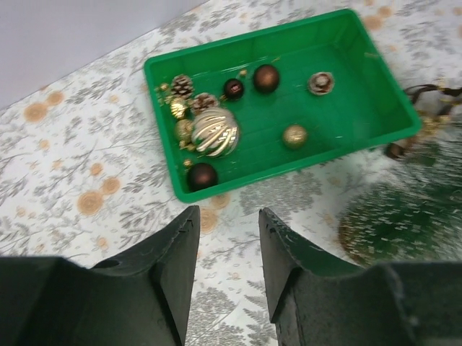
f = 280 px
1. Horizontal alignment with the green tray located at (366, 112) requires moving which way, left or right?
For the green tray, it's right.
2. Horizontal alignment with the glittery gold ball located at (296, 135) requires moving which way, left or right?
For the glittery gold ball located at (296, 135), it's right.
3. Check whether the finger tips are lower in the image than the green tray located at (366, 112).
Yes.
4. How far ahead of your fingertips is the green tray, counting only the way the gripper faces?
314 mm.
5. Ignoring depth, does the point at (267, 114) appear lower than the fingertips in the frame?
No.
